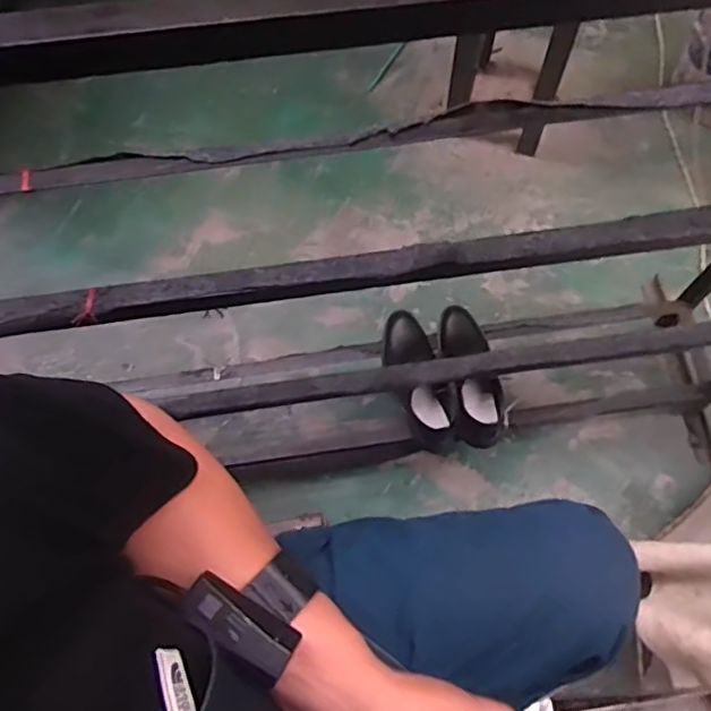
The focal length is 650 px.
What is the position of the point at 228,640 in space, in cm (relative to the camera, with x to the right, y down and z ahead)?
(-7.0, 15.6, 35.8)

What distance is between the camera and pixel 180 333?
1.364 metres

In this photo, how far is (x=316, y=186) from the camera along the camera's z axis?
1.526m

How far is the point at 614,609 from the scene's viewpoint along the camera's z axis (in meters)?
0.482

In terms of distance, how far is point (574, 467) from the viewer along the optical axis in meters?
1.274

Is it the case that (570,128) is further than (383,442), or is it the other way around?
(570,128)

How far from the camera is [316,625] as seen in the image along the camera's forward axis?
40.6cm

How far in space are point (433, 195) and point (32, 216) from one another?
911 mm

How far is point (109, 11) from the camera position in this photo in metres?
0.377

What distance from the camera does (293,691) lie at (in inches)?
15.47

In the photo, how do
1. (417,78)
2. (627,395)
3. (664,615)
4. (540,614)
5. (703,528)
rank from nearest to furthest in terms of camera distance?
1. (540,614)
2. (664,615)
3. (703,528)
4. (627,395)
5. (417,78)

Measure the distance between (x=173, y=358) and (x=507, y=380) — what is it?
68.2cm

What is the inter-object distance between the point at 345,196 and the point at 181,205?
1.234 feet

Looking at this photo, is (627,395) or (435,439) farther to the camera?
(627,395)

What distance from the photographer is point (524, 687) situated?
0.488 m

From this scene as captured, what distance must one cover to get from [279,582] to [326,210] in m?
1.204

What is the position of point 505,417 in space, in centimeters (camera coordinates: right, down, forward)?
(27.0, 11.1, 117.4)

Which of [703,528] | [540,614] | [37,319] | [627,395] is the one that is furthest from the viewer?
[627,395]

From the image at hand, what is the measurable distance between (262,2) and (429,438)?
87.5 cm

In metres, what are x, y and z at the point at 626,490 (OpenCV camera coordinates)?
(0.524, 0.261, 1.261)

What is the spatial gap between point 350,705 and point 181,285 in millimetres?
411

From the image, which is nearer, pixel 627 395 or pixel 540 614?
pixel 540 614

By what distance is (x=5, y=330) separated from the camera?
640 millimetres
